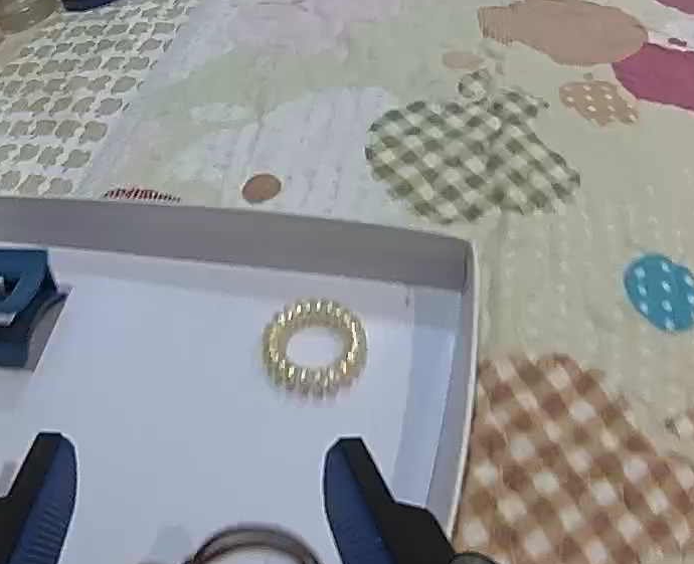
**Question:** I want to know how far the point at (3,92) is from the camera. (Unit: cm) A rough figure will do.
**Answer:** 42 cm.

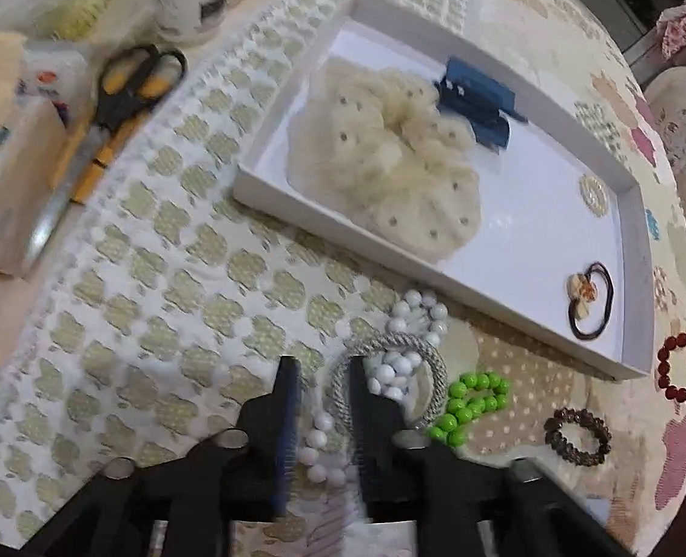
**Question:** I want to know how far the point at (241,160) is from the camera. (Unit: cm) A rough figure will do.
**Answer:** 16 cm.

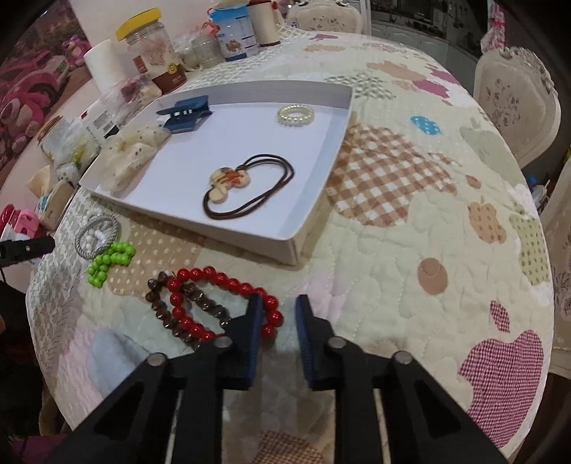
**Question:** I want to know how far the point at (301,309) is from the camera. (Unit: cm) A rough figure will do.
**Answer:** 11 cm.

